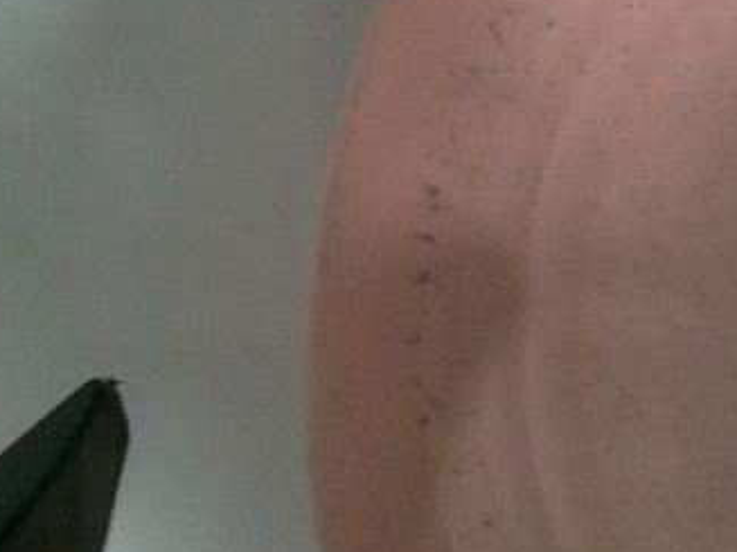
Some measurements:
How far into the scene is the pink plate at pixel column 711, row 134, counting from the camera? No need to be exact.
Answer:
Looks like 5 inches.
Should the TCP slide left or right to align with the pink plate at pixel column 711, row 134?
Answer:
Right, no doubt.
